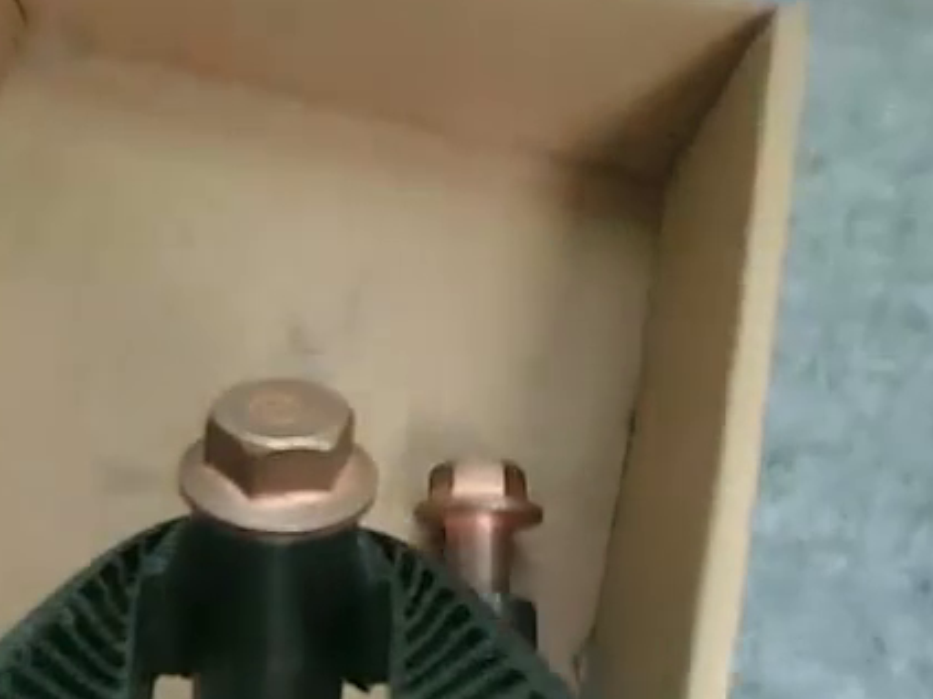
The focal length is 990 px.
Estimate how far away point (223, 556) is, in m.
0.103
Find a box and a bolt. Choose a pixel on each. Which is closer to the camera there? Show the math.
Box: at (89, 144), depth: about 20.7 cm
Bolt: at (281, 466), depth: about 9.7 cm
Depths: 9.7 < 20.7
Answer: bolt
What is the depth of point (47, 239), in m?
0.198
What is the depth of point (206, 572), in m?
0.106
